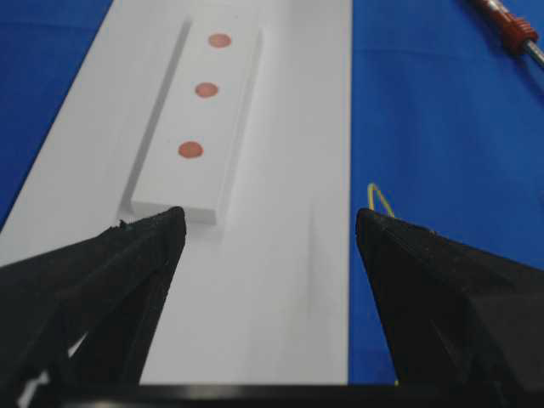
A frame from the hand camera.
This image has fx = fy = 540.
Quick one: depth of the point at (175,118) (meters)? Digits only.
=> 0.406
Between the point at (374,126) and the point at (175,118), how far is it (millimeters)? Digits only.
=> 152
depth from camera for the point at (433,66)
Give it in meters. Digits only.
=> 0.467
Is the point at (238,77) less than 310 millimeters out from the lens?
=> no
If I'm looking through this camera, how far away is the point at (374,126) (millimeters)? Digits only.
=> 416
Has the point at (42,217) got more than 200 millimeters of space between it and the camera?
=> yes
